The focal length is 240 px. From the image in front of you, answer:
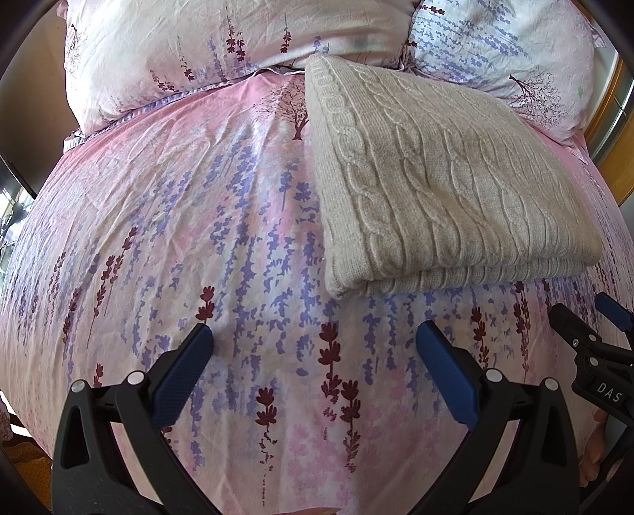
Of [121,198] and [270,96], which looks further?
[270,96]

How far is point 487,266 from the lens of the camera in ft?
0.354

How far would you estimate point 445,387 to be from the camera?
0.241ft

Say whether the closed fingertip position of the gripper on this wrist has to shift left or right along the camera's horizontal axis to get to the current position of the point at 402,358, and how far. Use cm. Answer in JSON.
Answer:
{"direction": "right", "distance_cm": 4.2}

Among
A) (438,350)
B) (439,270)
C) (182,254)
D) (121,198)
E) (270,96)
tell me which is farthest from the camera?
(270,96)

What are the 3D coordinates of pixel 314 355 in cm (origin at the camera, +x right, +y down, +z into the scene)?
(0.0, 4.4, 10.4)

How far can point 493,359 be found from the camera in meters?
0.102

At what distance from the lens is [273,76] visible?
230 millimetres

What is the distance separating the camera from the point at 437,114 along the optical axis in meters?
0.114

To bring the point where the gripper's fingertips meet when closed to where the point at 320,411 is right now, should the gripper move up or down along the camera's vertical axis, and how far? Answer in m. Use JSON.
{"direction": "down", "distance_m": 0.033}

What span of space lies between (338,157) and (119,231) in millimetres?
169

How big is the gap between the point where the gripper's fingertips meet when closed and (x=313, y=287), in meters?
0.024

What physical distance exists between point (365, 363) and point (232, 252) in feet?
0.305

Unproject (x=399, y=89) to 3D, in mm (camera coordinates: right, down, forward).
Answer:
(58, -117, 131)

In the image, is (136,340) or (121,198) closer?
(136,340)

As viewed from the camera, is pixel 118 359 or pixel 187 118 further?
pixel 187 118

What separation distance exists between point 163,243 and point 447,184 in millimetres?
173

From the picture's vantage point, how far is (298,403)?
0.095 metres

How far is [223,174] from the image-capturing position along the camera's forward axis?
0.541 feet

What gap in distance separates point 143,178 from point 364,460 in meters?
0.253

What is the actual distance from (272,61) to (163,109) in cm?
15.2

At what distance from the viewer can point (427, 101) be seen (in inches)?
4.92

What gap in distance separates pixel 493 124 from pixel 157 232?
0.827ft

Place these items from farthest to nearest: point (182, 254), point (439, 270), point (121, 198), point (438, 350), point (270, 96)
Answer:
point (270, 96)
point (121, 198)
point (182, 254)
point (439, 270)
point (438, 350)

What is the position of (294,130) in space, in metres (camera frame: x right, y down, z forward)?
(-0.018, -0.108, 0.183)

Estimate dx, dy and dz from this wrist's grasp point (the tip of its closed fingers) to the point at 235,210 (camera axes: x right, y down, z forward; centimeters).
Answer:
(-5.2, -6.6, 1.8)

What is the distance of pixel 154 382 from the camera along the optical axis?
0.062 m
